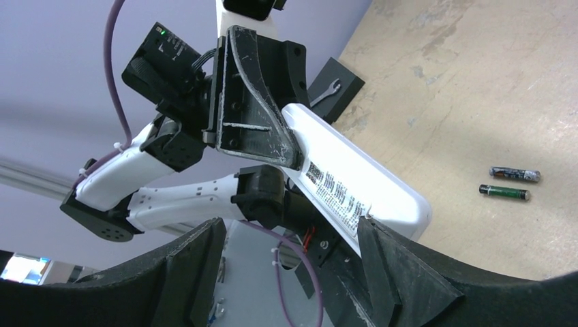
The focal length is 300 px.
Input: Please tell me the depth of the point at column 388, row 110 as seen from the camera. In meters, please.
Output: About 0.491 meters.
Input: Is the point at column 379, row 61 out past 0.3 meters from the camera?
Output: Yes
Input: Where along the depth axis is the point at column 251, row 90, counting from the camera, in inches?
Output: Estimated at 8.4 inches.
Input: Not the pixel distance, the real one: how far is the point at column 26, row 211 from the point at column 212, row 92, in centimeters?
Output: Approximately 74.0 centimeters.
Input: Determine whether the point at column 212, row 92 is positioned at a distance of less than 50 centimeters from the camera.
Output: Yes
